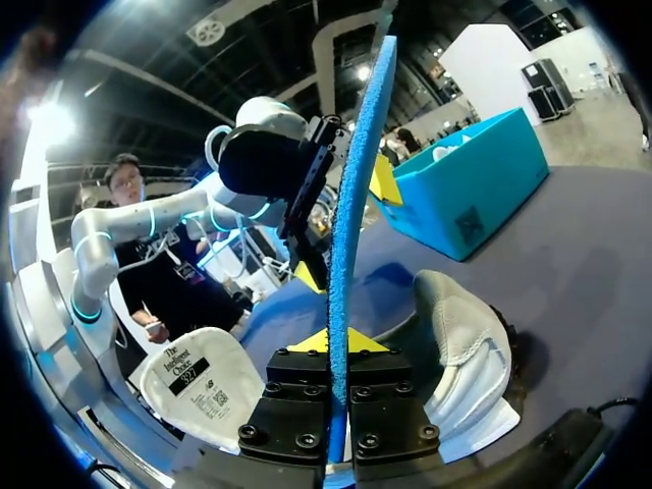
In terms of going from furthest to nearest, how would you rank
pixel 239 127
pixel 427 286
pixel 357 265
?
1. pixel 357 265
2. pixel 239 127
3. pixel 427 286

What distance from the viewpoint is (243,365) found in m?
0.12

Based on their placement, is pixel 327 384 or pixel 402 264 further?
pixel 402 264

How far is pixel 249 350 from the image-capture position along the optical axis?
0.49m

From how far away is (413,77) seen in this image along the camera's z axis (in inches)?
200.42

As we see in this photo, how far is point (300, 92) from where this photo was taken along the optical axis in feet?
16.88

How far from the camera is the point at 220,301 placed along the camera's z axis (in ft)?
2.74

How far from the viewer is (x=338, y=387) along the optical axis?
73 mm

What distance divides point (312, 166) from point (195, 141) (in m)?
6.62

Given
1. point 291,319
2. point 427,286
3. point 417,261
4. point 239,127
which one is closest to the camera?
point 427,286

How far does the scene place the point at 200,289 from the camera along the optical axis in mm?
755

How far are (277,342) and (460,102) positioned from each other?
7354 mm

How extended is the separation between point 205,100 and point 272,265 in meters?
4.53

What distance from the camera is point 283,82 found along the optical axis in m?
4.46

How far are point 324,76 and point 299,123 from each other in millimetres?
6872

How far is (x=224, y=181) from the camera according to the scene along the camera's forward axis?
17.5 cm

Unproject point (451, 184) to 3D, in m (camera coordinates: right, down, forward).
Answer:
(0.145, -0.086, 0.244)

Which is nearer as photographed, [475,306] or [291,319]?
[475,306]

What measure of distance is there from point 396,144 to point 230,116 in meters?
4.55

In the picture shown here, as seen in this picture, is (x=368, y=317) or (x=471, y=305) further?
(x=368, y=317)

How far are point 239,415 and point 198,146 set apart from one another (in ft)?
22.66

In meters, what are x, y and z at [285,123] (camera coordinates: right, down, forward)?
(-0.070, -0.162, 0.234)

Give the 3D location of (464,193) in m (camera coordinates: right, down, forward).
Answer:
(0.167, -0.077, 0.248)
